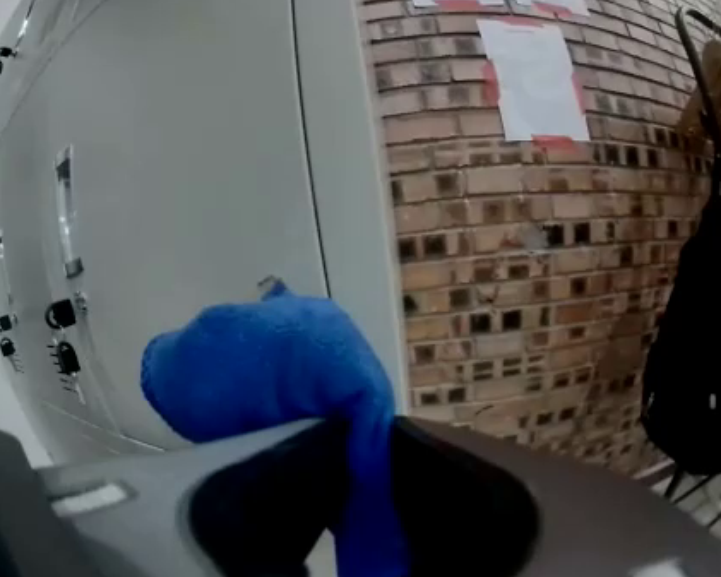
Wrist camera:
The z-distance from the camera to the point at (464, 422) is 61 centimetres.
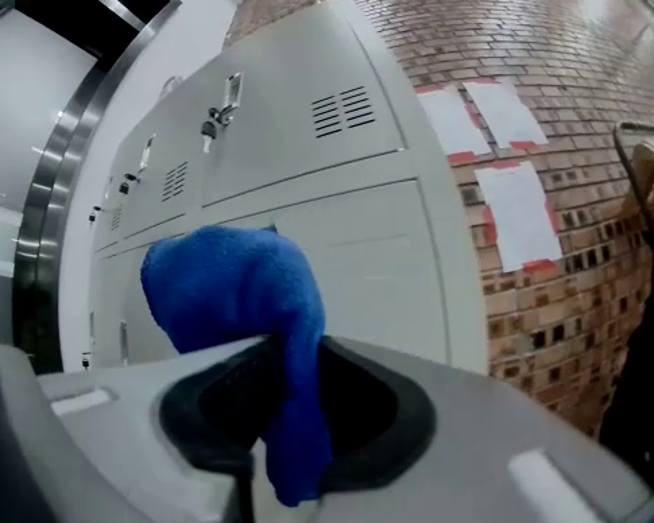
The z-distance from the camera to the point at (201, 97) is 29 centimetres.
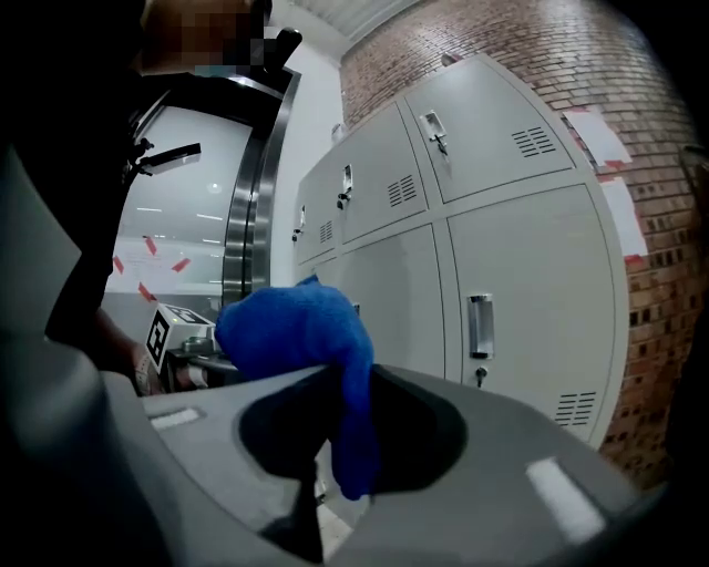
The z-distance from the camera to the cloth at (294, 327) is 10 centimetres.
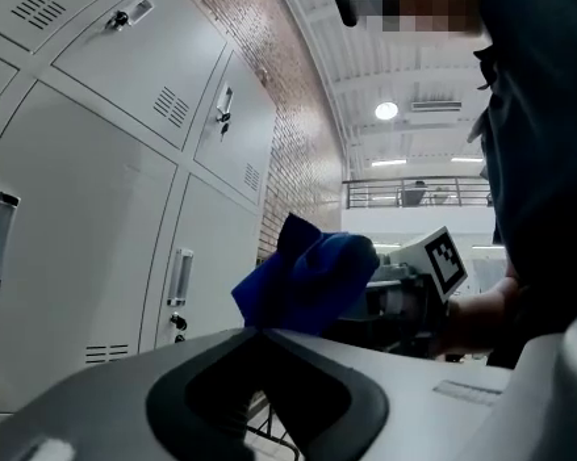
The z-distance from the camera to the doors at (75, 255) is 16 centimetres.
